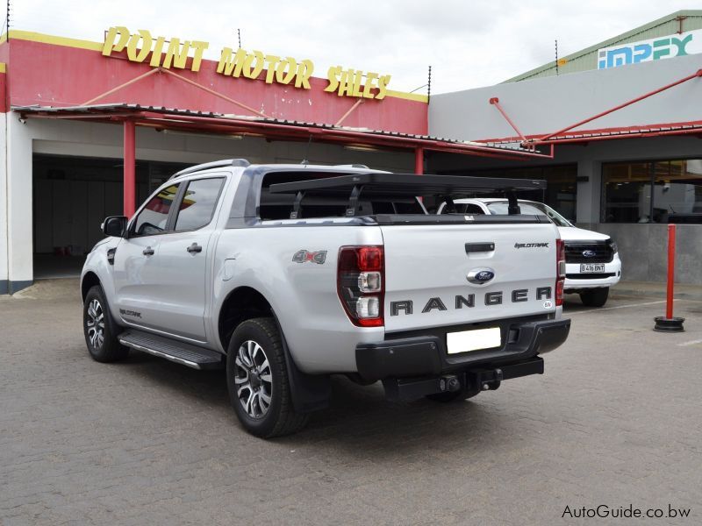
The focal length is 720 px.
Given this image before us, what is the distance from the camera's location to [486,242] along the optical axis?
180 inches

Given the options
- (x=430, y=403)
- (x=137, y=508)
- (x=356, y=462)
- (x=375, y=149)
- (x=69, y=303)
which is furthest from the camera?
(x=375, y=149)

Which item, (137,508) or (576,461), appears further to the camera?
(576,461)

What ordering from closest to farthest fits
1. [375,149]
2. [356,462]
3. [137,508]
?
[137,508], [356,462], [375,149]

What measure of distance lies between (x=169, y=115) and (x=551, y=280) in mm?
8603

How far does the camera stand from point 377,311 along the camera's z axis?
4102 millimetres

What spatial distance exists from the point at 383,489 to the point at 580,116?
1508 cm

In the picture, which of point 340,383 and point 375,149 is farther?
point 375,149

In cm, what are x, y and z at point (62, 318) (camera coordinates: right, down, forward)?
(-429, 83, 1077)

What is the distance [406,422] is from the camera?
5.25 meters

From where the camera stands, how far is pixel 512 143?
17812mm

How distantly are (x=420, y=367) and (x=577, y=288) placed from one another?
27.9 feet

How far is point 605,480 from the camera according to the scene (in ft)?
13.4

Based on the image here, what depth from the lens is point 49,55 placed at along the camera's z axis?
14.0 m

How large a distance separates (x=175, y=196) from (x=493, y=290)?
301cm

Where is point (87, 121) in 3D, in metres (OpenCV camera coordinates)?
(-5.07, -2.73, 13.92)

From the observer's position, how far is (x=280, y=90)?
57.5ft

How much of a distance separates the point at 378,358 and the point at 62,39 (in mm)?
12735

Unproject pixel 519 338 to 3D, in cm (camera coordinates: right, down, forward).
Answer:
(110, 49, 471)

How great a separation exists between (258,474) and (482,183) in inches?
92.1

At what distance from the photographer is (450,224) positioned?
4.47m

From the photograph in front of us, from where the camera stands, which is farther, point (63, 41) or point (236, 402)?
point (63, 41)

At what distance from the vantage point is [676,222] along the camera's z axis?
55.1ft
